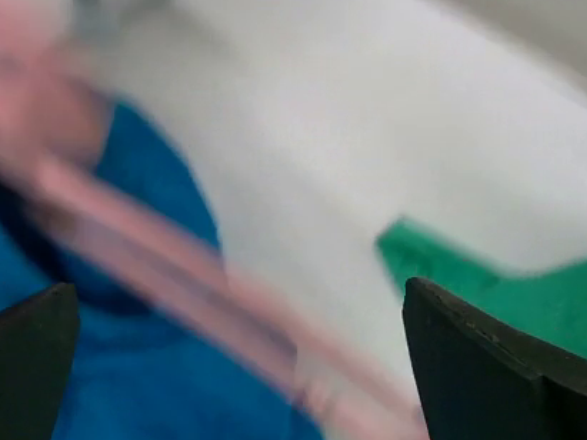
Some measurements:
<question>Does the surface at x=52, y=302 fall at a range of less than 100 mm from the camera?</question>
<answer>no</answer>
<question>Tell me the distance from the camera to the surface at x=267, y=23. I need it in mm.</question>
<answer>610 mm</answer>
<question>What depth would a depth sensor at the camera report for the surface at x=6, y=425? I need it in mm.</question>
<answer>104 mm</answer>
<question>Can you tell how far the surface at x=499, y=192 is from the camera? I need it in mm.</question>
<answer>539 mm</answer>
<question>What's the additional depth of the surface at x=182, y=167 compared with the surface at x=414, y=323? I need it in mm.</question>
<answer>363 mm</answer>
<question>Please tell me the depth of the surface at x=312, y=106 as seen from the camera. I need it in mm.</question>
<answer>561 mm</answer>
